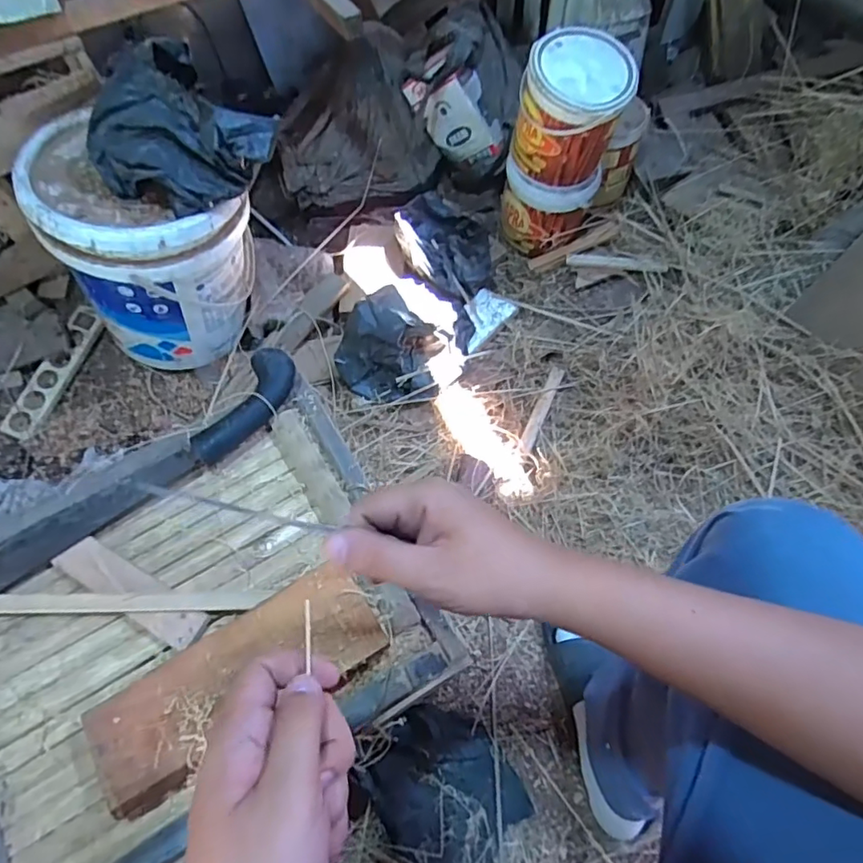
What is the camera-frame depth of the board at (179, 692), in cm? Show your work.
Opposite edges: (97, 775), (366, 601)
Physical size across the view: about 25.7 cm
Size in the image = sqrt((366 - 97)^2 + (775 - 601)^2) = 320 px
Focal length: about 550 px
Distance from the camera = focal length * physical size / size in the image = 550 * 25.7 / 320 = 44.2 cm
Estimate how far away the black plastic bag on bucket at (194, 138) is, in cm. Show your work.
Opposite edges: (107, 69), (250, 187)
Physical size across the view: about 25.2 cm
Size in the image = sqrt((250 - 107)^2 + (187 - 69)^2) = 185 px
Distance from the camera = focal length * physical size / size in the image = 550 * 25.2 / 185 = 74.9 cm
